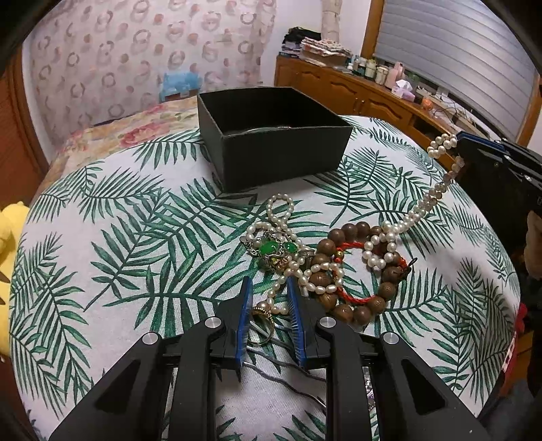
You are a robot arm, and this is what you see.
How far off is the black open box near x=271, y=142 from the surface at x=299, y=60? A rough figure will do. Don't use digits. one thousand nine hundred fifty-seven millimetres
Are the camera and the surface at x=401, y=163 separated by more than 130 millimetres? True or false? true
how much further is the black open box near x=271, y=142 than the surface at x=161, y=319 from the cam
A rough figure will do. Don't use digits. forty-three millimetres
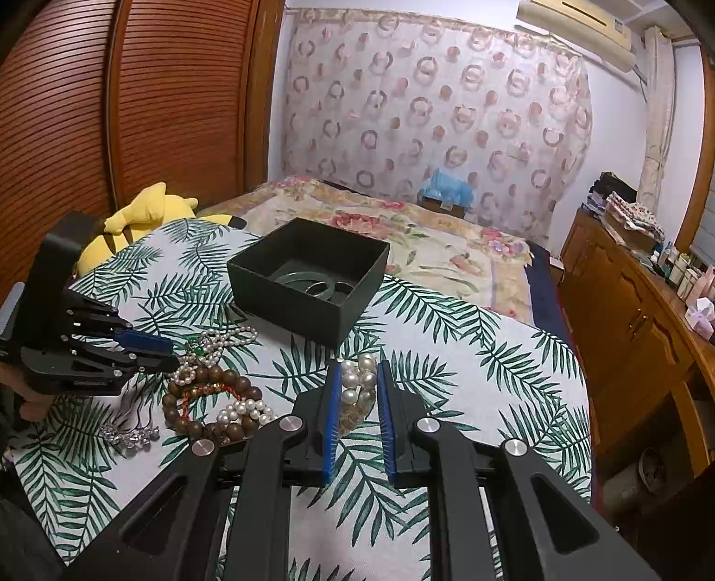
How far off is the surface at x=339, y=85 from the yellow plush toy near x=148, y=209? A rough figure will do. Don't use digits. one thousand eight hundred eight millimetres
Are the camera and the floral bed near x=407, y=237 separated by more than 510 millimetres? True or false? true
how much further is the yellow plush toy near x=148, y=209 than the surface at x=295, y=295 from the cam
A rough figure will do. Don't use digits. three hundred fifty-two millimetres
